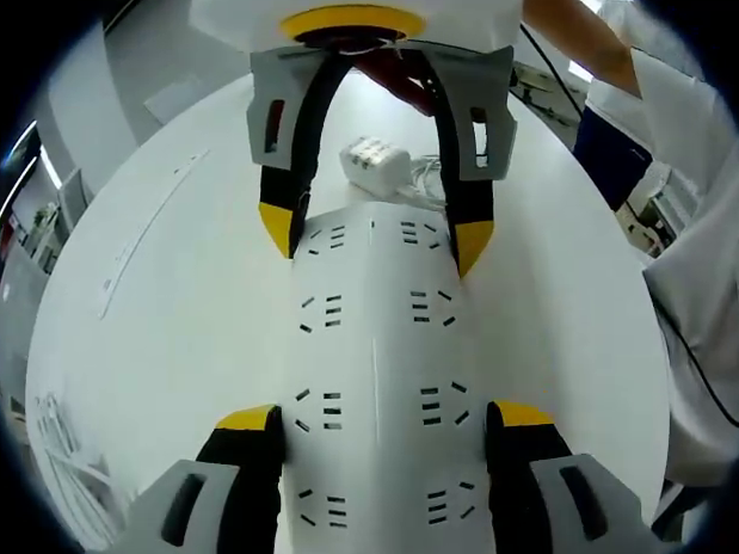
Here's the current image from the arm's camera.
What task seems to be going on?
Two grippers are gripping or handling a white power strip on a table.
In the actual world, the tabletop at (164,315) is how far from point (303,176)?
about 6.4 inches
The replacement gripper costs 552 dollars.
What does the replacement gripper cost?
552 dollars
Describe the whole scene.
Two grey and black grippers with yellow tips hold a long white object with rows of socket slots over a white table. A smaller white block and a white cable lie behind it. A person in light clothing is at the right, in what looks like a bright indoor workspace.
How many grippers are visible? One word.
Two
